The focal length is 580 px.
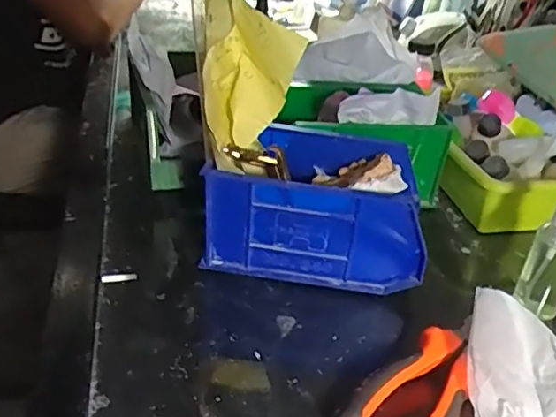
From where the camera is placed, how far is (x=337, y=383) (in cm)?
37.1

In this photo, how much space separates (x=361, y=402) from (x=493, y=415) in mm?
76

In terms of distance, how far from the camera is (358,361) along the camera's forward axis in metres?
0.385

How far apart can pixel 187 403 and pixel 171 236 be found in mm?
228

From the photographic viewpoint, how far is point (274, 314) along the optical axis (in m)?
0.419

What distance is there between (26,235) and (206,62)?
3.111 ft

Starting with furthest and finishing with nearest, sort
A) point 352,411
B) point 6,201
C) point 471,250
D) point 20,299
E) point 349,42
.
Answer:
point 20,299, point 6,201, point 349,42, point 471,250, point 352,411

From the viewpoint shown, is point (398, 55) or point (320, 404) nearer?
point (320, 404)

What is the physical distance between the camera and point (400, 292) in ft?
1.461

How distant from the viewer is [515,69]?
59.6 cm

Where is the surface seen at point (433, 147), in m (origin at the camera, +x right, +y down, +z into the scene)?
(0.142, -0.055, 0.522)

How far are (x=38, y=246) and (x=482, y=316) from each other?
1.112 m

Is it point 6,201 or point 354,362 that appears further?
point 6,201

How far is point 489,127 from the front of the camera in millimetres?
533

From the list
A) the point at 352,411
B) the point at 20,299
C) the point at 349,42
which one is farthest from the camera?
the point at 20,299

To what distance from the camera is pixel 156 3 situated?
49.52 inches

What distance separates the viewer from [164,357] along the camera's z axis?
0.380 metres

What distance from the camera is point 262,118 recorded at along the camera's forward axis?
1.445 feet

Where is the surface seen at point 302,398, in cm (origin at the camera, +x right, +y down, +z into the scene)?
(1.5, 11.8, 36.0)

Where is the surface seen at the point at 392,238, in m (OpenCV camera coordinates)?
(0.084, 0.022, 0.422)

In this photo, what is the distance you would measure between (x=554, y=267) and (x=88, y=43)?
96.7 cm

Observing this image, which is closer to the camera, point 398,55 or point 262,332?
point 262,332

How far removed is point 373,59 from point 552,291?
29.0 centimetres
